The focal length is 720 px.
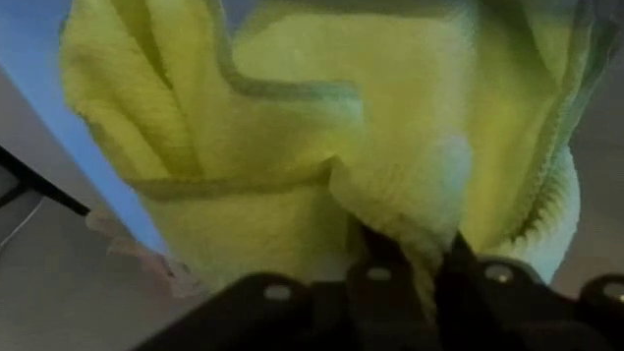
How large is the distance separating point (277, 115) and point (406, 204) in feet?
0.115

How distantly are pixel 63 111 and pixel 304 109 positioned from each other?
1.000ft

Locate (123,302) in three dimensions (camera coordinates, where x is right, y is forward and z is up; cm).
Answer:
(-41.5, 157.4, -27.8)

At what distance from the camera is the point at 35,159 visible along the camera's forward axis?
0.953 m

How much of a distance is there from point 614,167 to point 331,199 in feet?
1.271

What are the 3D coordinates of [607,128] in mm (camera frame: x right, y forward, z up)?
(192, 483, 31)

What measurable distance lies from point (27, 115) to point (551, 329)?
82.7cm

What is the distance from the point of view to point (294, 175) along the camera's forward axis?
0.526 ft

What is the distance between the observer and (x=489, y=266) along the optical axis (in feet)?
0.438

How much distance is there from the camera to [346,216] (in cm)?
16.0

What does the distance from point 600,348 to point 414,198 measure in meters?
0.052

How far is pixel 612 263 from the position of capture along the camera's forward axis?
463mm

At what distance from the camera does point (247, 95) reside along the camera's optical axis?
0.159 m

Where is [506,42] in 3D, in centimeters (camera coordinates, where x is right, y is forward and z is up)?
(5.7, 21.4, 3.9)

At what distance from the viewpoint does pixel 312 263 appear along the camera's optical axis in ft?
0.526

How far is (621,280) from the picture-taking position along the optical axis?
12.7 cm

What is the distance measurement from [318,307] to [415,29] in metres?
0.104

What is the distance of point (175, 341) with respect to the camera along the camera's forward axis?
10.7 centimetres
